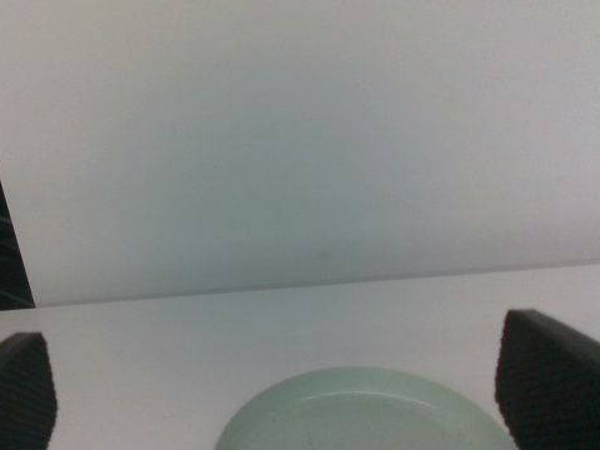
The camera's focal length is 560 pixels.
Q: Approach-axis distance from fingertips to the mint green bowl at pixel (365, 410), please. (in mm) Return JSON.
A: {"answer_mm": 224}
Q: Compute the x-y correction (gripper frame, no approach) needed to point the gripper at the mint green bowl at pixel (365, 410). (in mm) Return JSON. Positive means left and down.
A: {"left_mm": -76, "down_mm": 201}
